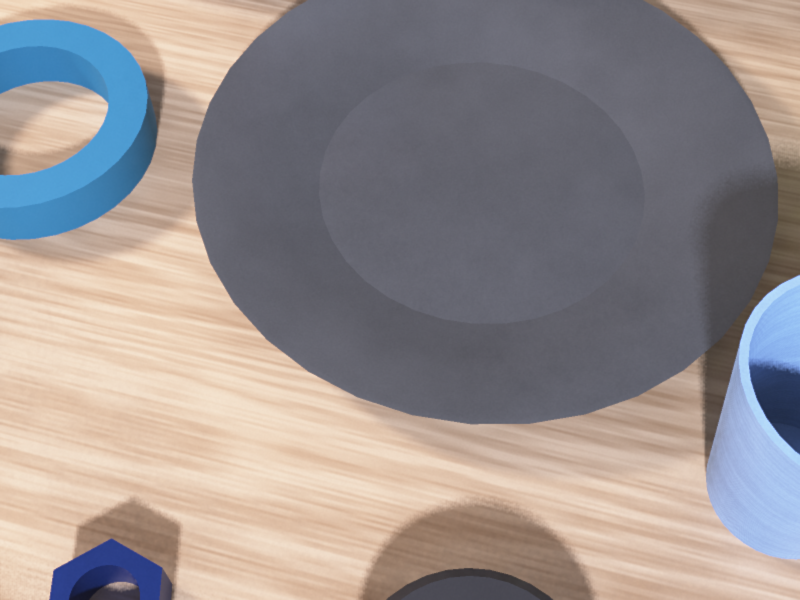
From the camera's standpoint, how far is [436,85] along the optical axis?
525 mm

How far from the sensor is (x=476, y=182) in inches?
19.47

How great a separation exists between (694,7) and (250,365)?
29.7cm

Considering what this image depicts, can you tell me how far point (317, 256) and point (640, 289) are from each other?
138mm

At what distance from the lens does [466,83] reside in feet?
1.723

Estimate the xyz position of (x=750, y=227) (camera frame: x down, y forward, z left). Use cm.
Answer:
(-3.1, 46.4, -14.9)

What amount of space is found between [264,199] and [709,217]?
0.639 feet

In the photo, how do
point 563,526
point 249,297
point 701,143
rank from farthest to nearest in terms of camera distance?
point 701,143 → point 249,297 → point 563,526

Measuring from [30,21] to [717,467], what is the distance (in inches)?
14.59

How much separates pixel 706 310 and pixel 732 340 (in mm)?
24

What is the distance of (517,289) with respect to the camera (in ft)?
1.526

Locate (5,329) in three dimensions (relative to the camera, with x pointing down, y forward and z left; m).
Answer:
(0.012, 0.459, 0.166)

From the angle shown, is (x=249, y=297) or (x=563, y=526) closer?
(x=563, y=526)

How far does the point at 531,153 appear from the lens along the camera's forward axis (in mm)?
503

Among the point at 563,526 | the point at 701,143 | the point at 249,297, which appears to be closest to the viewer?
the point at 563,526

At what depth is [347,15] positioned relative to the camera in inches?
20.90

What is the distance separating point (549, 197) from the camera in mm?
490

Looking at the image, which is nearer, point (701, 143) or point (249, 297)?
point (249, 297)

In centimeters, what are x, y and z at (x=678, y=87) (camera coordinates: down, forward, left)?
(-10.0, 51.0, -13.1)

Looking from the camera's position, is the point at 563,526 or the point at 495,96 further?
the point at 495,96

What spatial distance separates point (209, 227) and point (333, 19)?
0.441 feet

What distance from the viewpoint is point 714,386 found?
0.446m

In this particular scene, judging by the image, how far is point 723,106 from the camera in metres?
0.499
